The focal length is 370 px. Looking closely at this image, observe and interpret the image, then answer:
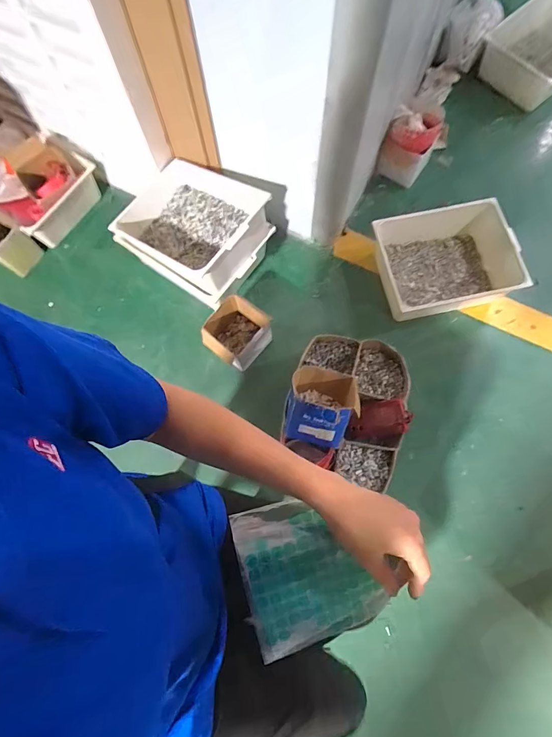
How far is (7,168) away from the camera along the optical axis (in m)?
1.14

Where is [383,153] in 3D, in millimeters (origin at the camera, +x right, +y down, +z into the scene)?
(330, -648, 1193)

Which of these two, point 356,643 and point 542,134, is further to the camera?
point 542,134

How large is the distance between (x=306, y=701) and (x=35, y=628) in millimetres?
478

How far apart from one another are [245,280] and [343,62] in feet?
1.72

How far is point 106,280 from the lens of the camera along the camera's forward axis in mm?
1152

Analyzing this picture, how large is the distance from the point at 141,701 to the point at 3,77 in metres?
1.45

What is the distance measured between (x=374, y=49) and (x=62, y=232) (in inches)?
36.36

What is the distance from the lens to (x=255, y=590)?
33.4cm

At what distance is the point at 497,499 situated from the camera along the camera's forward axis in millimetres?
906

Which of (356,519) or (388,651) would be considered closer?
(356,519)

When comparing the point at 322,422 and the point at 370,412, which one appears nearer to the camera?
the point at 322,422

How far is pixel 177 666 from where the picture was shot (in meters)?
0.34

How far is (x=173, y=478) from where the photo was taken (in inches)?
20.52

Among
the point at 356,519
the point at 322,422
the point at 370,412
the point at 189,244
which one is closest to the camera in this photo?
the point at 356,519

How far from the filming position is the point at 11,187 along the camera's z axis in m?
1.13

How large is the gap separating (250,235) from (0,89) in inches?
33.32

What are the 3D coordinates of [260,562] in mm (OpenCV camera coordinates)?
(-14, 187, 344)

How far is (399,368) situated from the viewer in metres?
0.93

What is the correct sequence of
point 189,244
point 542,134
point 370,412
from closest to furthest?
point 370,412, point 189,244, point 542,134

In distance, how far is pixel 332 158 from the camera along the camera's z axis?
884mm

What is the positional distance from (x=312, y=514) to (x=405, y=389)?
61.2 cm

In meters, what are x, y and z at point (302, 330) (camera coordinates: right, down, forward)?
(0.082, -0.110, 1.145)
